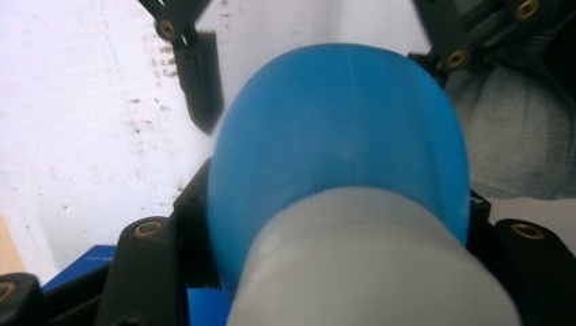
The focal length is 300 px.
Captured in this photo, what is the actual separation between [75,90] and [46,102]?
0.04 meters

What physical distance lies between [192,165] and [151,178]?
53 millimetres

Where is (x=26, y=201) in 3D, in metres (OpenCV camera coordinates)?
(-0.322, 0.047, 0.359)

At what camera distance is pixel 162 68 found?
0.28 meters

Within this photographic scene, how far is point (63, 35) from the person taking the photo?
285mm

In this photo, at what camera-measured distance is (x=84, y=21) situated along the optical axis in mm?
278

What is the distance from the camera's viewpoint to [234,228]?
0.273 feet

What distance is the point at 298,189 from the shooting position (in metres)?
0.08

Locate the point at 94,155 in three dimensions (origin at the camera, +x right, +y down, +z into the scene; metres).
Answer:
(-0.216, -0.009, 0.326)

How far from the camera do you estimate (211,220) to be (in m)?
0.09

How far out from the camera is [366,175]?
0.07 meters

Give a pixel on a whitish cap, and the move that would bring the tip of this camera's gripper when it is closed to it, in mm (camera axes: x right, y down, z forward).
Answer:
(367, 270), offset (4, 11, -62)

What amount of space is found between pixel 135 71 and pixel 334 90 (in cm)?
27.4

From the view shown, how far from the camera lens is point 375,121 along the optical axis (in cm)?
7.7

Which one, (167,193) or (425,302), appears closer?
(425,302)

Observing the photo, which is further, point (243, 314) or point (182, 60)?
point (182, 60)

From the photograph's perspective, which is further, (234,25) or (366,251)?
(234,25)

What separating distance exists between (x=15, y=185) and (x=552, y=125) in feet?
2.09
